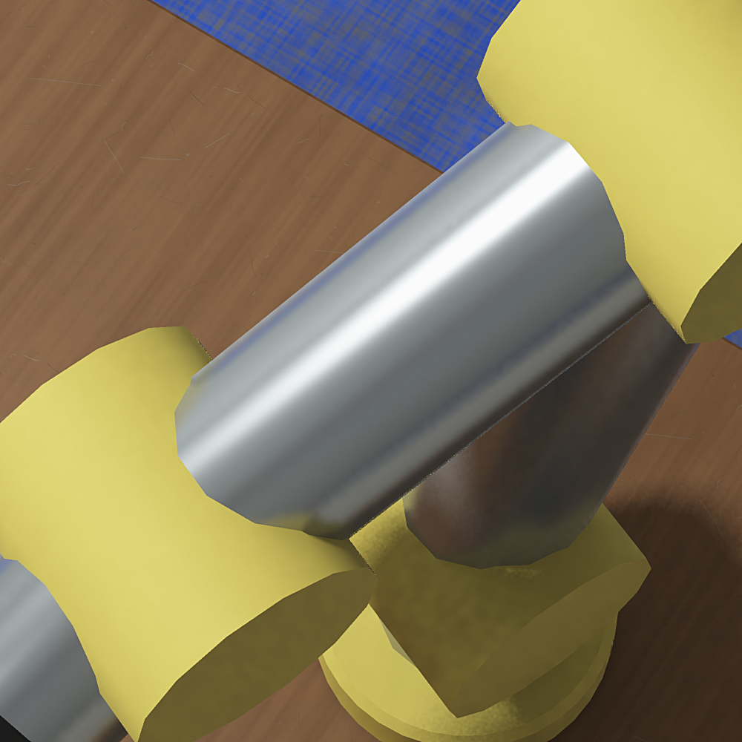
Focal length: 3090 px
Input: Which sits closer to the camera, point (478, 628) or point (343, 268), in this frame? Tell me briefly.
Output: Of point (478, 628) and point (343, 268), nearest the camera position is point (343, 268).
Input: Which sits closer to the camera, point (171, 62) or point (492, 128), in this frame? Tell me briefly.
Output: Of point (171, 62) and point (492, 128), nearest the camera position is point (171, 62).
Input: Which sits closer to the camera, point (361, 344) or point (352, 661), in this frame? Tell me briefly.
Output: Of point (361, 344) and point (352, 661), nearest the camera position is point (361, 344).
Input: Give the depth of point (272, 471) relative to the camera. In metres, please. Tell me briefly.
Output: Point (272, 471) sits 0.955 meters from the camera.
